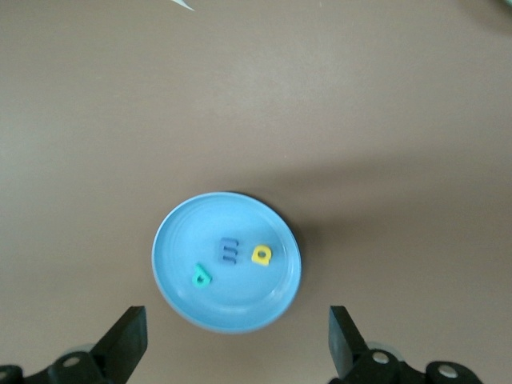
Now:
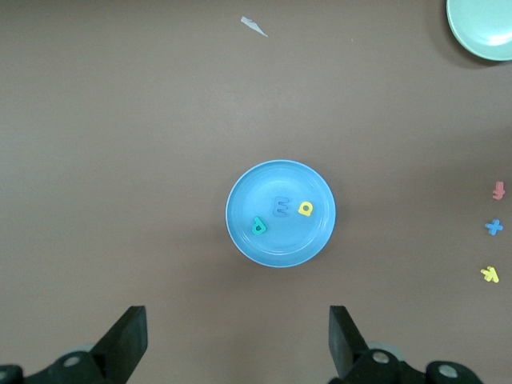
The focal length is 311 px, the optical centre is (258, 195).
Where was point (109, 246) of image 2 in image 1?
[28, 295]
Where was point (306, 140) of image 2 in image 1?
[259, 160]
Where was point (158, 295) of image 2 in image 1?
hidden
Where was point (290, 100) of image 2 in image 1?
[232, 103]
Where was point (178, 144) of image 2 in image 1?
[90, 170]
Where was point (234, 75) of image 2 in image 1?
[152, 72]
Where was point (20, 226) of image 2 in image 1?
out of view
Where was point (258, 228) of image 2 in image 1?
[199, 279]
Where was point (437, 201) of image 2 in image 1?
[458, 243]
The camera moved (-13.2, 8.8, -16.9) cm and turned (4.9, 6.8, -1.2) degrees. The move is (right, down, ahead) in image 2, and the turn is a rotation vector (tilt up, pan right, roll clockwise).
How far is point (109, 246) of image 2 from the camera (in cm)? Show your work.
Same point in image 1: (28, 295)
Lens distortion: small
Without the rotation = (28, 295) rotated by (-4.9, -6.8, 1.2) degrees = (-47, 332)
Parallax in x = -47 − 109 = -156 px
Pixels from centre = -47 − 258 = -305 px
Depth = (focal length × move right − pixels from centre × move ahead) / parallax = (311 × (-13.2) − (-305) × (-16.9)) / (-156) = (-4105.2 − 5154.5) / (-156) = -9259.7 / (-156) = 59.4 cm
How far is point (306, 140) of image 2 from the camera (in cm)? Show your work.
Same point in image 1: (259, 160)
Lens distortion: small
Without the rotation = (259, 160) rotated by (-4.9, -6.8, 1.2) degrees = (222, 186)
Parallax in x = 222 − 306 = -84 px
Pixels from centre = 222 − 258 = -36 px
Depth = (focal length × move right − pixels from centre × move ahead) / parallax = (311 × (-13.2) − (-36) × (-16.9)) / (-84) = (-4105.2 − 608.4) / (-84) = -4713.6 / (-84) = 56.1 cm
